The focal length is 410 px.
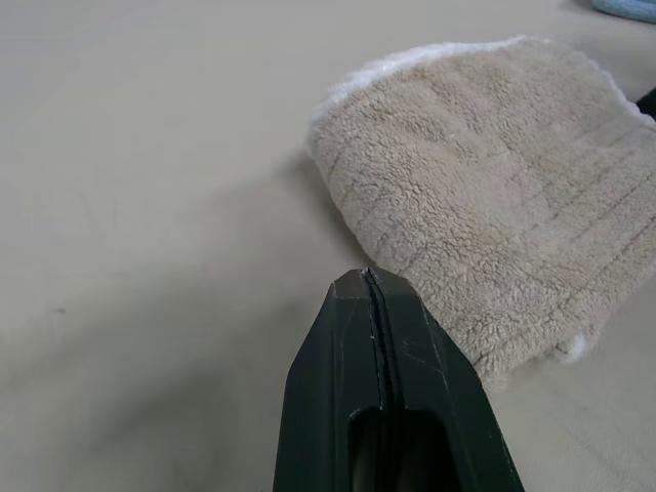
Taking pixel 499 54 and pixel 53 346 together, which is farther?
pixel 499 54

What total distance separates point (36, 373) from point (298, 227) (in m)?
0.101

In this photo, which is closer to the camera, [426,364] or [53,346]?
[426,364]

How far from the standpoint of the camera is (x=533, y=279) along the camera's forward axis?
12.2cm

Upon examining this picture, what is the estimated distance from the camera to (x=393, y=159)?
13.4cm

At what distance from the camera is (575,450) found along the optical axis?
11.5cm

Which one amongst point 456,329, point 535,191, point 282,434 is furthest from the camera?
point 535,191

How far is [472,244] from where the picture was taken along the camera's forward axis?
0.402 feet

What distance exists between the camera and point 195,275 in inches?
5.93

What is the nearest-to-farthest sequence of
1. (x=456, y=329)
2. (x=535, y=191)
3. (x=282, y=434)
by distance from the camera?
(x=282, y=434)
(x=456, y=329)
(x=535, y=191)

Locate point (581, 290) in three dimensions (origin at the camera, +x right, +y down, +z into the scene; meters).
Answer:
(0.079, 0.013, 0.125)

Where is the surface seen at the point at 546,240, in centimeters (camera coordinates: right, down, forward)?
(7.2, -0.3, 13.2)

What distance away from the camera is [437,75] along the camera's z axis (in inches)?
6.12

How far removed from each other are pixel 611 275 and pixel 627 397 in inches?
1.49

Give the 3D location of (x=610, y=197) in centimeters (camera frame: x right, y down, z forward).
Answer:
(10.4, -1.9, 14.7)

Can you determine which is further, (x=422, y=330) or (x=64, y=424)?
(x=64, y=424)

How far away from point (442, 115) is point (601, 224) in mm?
68

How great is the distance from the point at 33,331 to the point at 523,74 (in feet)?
0.696

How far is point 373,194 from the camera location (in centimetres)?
13.2

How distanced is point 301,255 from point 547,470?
0.101 metres

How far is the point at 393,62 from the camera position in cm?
14.8

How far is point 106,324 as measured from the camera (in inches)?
5.39
